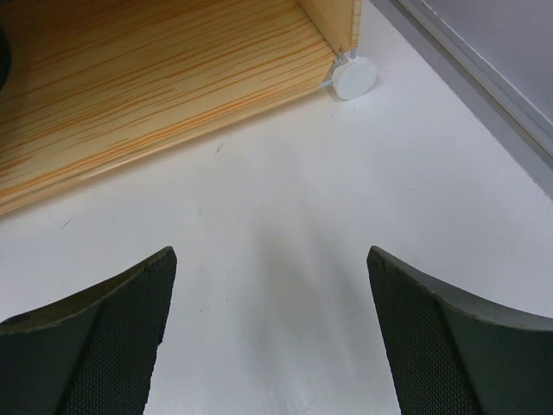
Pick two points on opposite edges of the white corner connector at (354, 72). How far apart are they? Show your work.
Real span: about 3.4 cm
Edges: (339, 96), (364, 57)
Span in pixels = sqrt((364 - 339)^2 + (96 - 57)^2) = 46 px
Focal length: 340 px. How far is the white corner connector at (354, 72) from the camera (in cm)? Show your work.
Depth = focal length * real span / span in pixels = 340 * 3.4 / 46 = 25.1 cm
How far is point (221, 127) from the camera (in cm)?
28.8
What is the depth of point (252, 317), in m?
0.214
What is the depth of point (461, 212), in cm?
22.6
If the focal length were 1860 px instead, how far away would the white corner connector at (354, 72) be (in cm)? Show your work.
Depth = focal length * real span / span in pixels = 1860 * 3.4 / 46 = 137.5 cm
